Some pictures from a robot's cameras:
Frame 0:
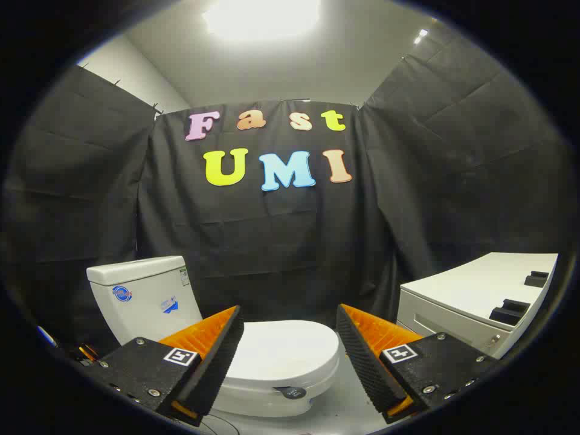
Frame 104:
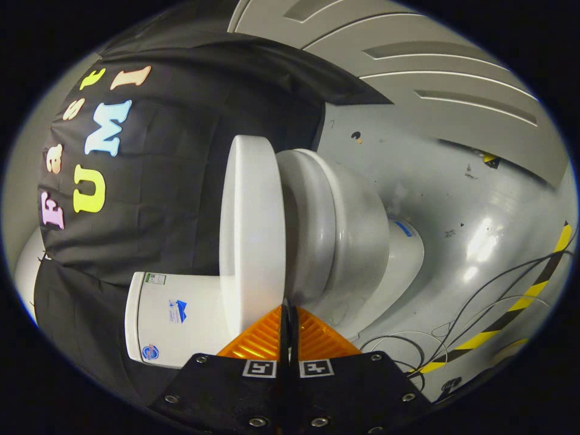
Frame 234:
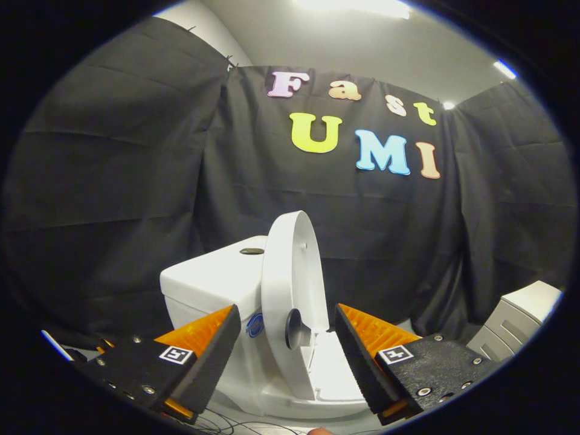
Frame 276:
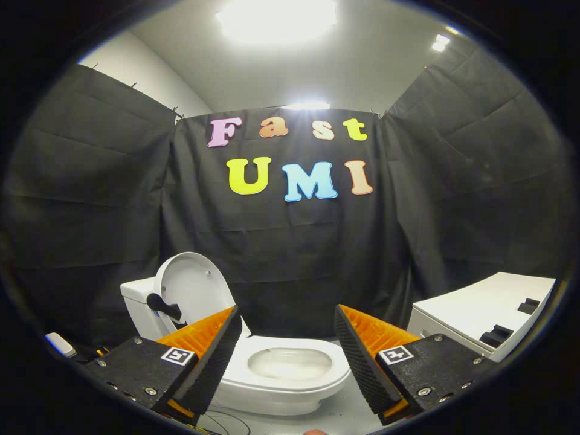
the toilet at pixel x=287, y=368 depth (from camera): 435 mm.
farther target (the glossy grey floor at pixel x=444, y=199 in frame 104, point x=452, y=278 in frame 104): The glossy grey floor at pixel x=444, y=199 in frame 104.
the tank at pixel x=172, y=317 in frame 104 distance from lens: 361 mm.
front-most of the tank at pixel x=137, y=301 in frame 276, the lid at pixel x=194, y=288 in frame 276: The tank.
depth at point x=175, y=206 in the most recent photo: 1253 mm.
